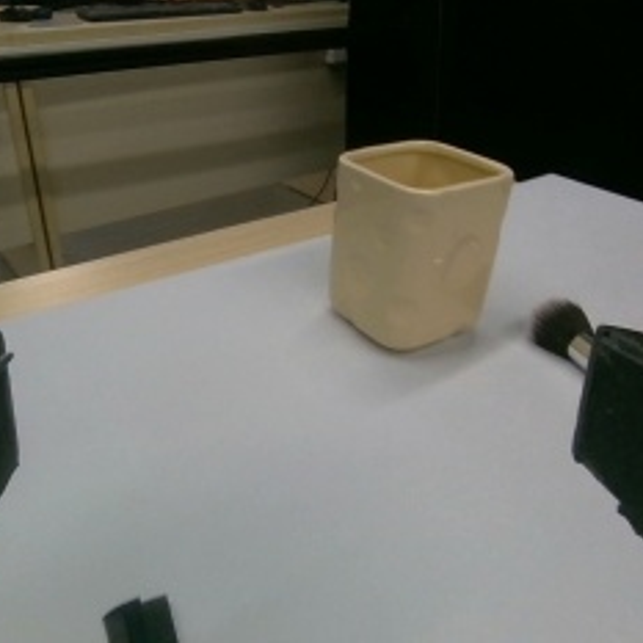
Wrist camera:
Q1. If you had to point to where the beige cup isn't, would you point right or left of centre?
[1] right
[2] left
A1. [2] left

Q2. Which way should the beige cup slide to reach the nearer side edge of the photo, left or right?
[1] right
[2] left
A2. [1] right

